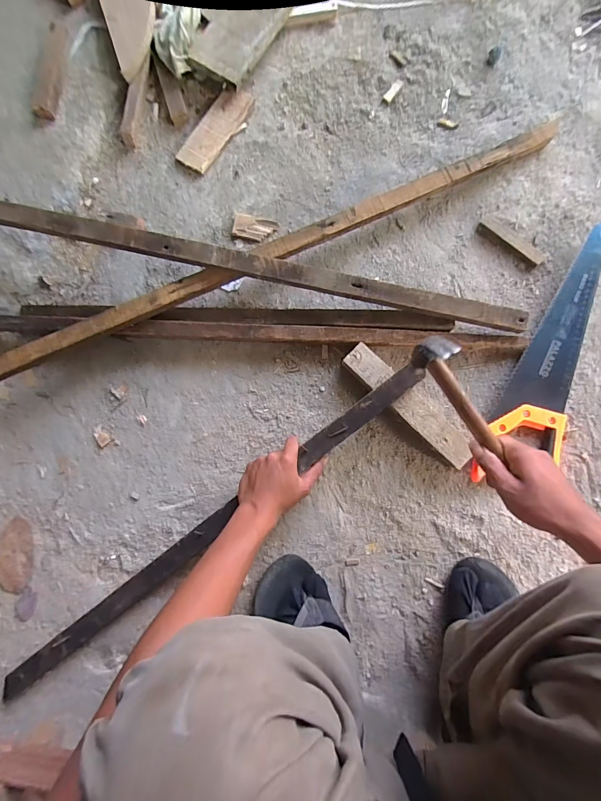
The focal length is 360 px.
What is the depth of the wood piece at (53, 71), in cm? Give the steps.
Endpoints: (60, 22), (43, 120)
Real size ≈ 18.2 cm
Apparent size = sqrt((60 - 43)^2 + (120 - 22)^2) = 99 px
Distance = focal length * real size / apparent size = 360 * 18.2 / 99 = 66.2 cm
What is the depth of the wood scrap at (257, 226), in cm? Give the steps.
Endpoints: (232, 222), (278, 229)
Real size ≈ 8.2 cm
Apparent size = sqrt((278 - 232)^2 + (229 - 222)^2) = 47 px
Distance = focal length * real size / apparent size = 360 * 8.2 / 47 = 62.8 cm
